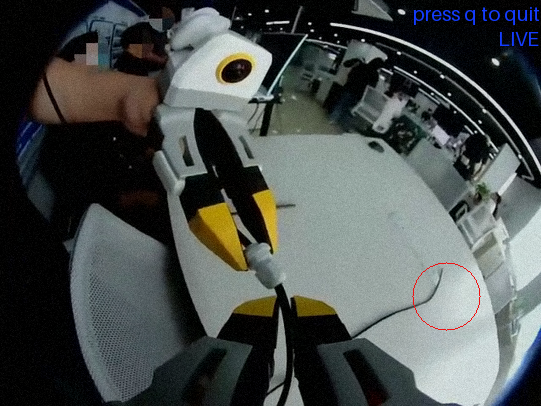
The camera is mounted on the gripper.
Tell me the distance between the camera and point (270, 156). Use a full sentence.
From the lens, point (270, 156) is about 52.9 cm away.
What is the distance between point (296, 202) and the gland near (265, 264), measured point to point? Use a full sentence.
Between point (296, 202) and the gland near (265, 264), the distance is 33.3 cm.
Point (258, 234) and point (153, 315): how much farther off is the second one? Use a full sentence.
Depth-wise, point (153, 315) exceeds point (258, 234) by 6.1 cm.
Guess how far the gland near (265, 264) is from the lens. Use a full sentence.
Relative to the camera, the gland near (265, 264) sits at a depth of 11.1 cm.
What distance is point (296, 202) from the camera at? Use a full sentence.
The estimated depth of point (296, 202) from the camera is 43.6 cm.
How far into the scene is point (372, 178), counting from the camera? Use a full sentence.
The picture puts point (372, 178) at a depth of 61.0 cm.
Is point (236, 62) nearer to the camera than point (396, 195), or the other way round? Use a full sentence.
Looking at point (396, 195) and point (236, 62), the camera sits closer to point (236, 62).
